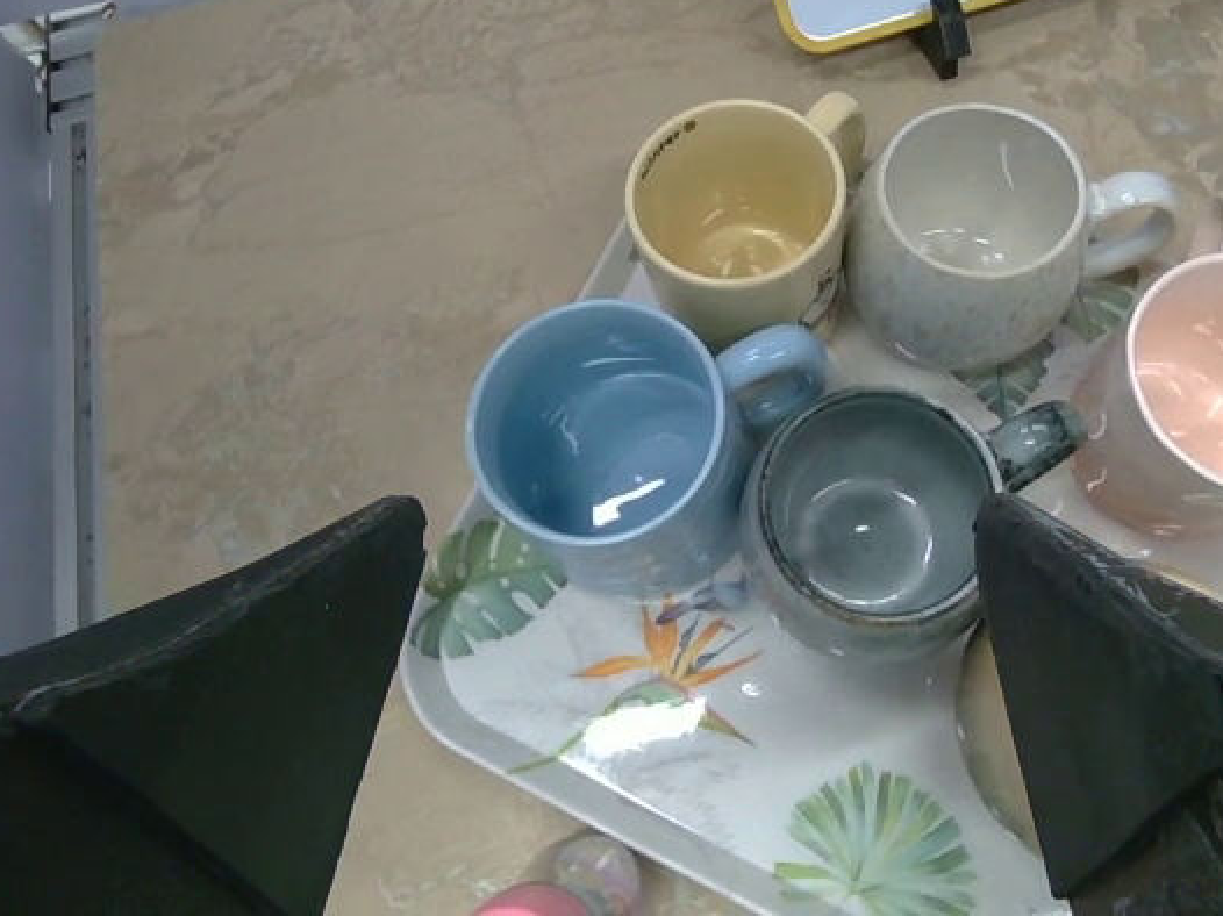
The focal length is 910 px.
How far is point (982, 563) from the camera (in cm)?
14.5
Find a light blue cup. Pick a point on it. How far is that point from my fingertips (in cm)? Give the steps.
Where the fingertips would meet: pixel (696, 518), depth: about 14.8 cm
Light blue cup: pixel (612, 433), depth: about 38.5 cm
Forward = object depth - fingertip depth = 38.5 - 14.8 = 23.7 cm
Right of the fingertips: about -4.9 cm
Down from the fingertips: about 0.4 cm
Straight-line distance = sqrt(forward^2 + right^2 + down^2) = sqrt(23.7^2 + (-4.9)^2 + 0.4^2) = 24.2 cm
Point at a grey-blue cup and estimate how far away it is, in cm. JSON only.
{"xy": [866, 487], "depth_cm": 36.6}
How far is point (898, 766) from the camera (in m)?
0.34
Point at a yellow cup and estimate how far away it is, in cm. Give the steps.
Location: (738, 184)
Opposite edges: (741, 102), (756, 329)
Size in the image = sqrt((756 - 741)^2 + (329 - 102)^2) = 227 px
True size: about 8.7 cm
Depth = focal length * true size / size in the image = 910 * 8.7 / 227 = 34.9 cm
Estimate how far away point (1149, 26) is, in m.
0.47
